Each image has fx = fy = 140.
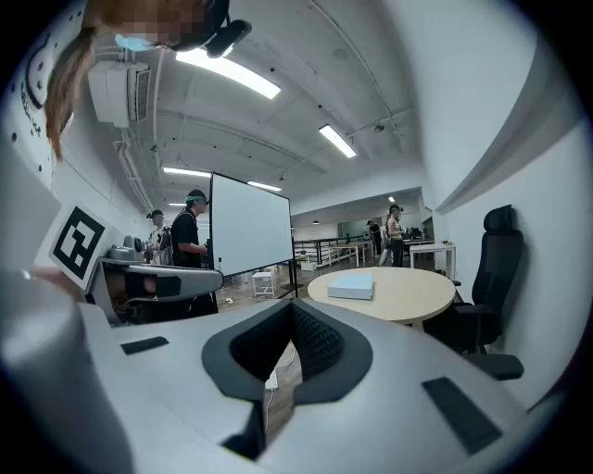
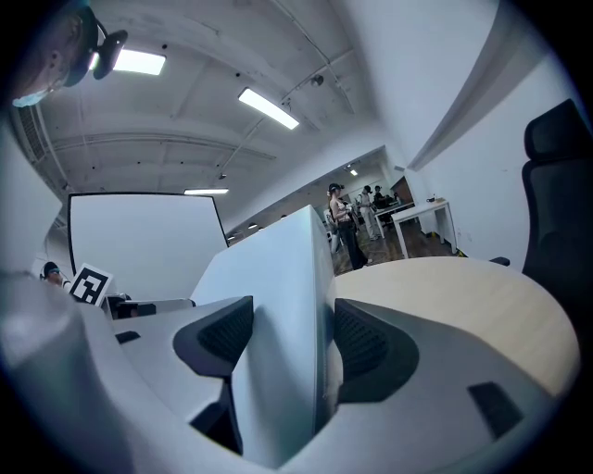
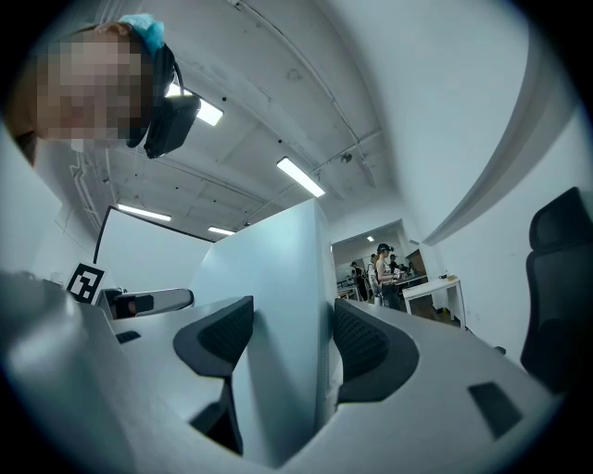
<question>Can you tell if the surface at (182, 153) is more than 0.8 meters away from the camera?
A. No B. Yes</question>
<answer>B.</answer>
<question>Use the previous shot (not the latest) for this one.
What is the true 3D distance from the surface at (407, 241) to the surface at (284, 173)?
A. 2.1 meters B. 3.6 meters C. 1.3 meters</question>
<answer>B.</answer>
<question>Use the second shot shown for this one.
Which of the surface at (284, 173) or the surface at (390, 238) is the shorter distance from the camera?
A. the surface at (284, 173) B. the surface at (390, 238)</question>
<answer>B.</answer>
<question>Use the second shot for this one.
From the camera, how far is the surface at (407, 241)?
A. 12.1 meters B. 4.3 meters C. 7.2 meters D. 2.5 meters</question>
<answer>D.</answer>
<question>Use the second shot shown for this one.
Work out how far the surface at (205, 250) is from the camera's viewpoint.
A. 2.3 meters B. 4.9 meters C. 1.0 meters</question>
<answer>C.</answer>
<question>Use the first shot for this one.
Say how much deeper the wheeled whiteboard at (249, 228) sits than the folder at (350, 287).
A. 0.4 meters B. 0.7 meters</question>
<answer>B.</answer>
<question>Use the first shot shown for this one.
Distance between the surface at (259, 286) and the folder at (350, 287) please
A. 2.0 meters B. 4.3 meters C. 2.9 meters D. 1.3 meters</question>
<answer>C.</answer>
